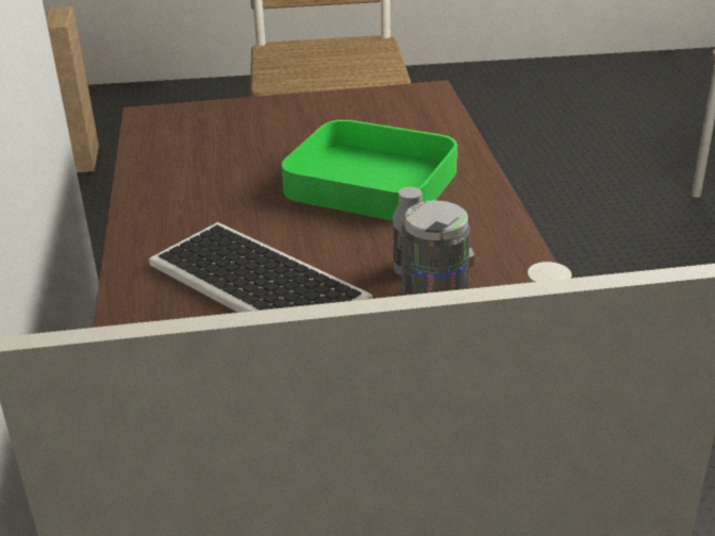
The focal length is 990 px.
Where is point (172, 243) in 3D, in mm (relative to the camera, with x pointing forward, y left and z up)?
(1435, 270, 37)

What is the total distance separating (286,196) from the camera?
154.3cm

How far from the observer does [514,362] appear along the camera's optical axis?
0.878 metres

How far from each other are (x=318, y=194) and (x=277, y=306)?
295 millimetres

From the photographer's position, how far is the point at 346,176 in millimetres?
1593

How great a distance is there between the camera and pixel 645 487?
99.0 cm

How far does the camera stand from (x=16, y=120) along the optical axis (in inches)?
56.91

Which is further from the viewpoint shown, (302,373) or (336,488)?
(336,488)

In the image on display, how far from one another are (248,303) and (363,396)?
1.406 feet

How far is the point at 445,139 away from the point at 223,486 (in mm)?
849

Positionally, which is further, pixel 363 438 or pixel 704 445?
pixel 704 445

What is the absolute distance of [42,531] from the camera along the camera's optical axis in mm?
905

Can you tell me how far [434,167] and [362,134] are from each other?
0.144 metres

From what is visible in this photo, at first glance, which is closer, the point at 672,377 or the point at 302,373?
the point at 302,373

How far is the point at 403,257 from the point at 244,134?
0.607m

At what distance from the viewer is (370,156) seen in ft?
5.410

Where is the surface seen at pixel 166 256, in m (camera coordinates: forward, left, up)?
(1.371, 0.267, 0.016)

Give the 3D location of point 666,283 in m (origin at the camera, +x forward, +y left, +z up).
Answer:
(0.855, -0.266, -0.013)

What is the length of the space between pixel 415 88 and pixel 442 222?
0.747 m

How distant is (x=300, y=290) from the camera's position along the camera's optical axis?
1.291 m

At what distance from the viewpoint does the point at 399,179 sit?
157.9cm
